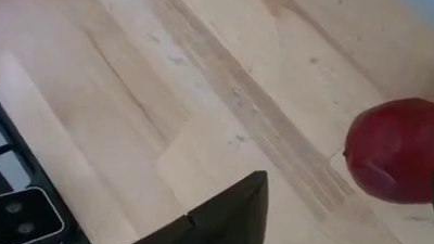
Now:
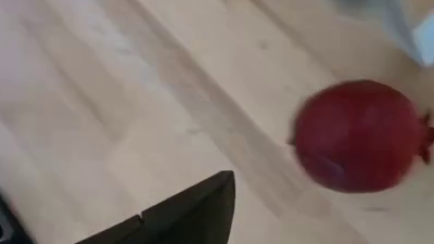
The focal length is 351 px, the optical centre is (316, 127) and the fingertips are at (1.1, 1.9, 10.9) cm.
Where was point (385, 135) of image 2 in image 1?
out of view
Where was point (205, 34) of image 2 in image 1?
[256, 47]
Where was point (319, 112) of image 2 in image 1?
[373, 125]
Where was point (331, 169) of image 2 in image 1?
[384, 179]
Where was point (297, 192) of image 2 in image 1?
[340, 199]
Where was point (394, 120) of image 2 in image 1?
out of view
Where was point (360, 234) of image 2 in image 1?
[401, 242]
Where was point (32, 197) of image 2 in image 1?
[85, 193]
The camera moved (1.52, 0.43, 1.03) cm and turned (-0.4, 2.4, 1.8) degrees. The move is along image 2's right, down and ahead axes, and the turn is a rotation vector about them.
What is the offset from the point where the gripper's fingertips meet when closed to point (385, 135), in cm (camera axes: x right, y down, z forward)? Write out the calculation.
In image 1: out of view, so can't triangulate
Depth by eye ≈ 11.7 cm
Right of the camera = (x − centre x) × depth ÷ focal length = (385 − 316) × 11.7 ÷ 351 = 2.3 cm
Down from the camera = (y − centre y) × depth ÷ focal length = (135 − 127) × 11.7 ÷ 351 = 0.3 cm
From the fingertips = (right, down, depth) − fingertips = (2.3, 0.3, 11.7) − (1.1, 1.9, 10.9) = (1.2, -1.6, 0.8) cm
If I closed now, would that point be between the fingertips? maybe
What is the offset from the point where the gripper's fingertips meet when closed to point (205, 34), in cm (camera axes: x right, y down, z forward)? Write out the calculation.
In image 1: (256, 47)
Lens distortion: small
Corrected for the turn = (256, 47) rotated by (0.4, -2.4, -1.8) degrees = (238, 46)
Disparity in x = 238 − 205 = 33 px
Pixels from centre = 238 − 316 = -78 px
Depth = (focal length × move right − pixels from centre × move ahead) ÷ disparity = (351 × 1.52 − (-78) × 1.03) ÷ 33 = (533.52 − (-80.34)) ÷ 33 = 613.86 ÷ 33 = 18.6 cm
Right of the camera = (x − centre x) × depth ÷ focal length = (205 − 316) × 18.6 ÷ 351 = -5.9 cm
Down from the camera = (y − centre y) × depth ÷ focal length = (34 − 127) × 18.6 ÷ 351 = -4.9 cm
From the fingertips = (right, down, depth) − fingertips = (-5.9, -4.9, 18.6) − (1.1, 1.9, 10.9) = (-7.0, -6.8, 7.7) cm
If I closed now, would that point be between the fingertips? no
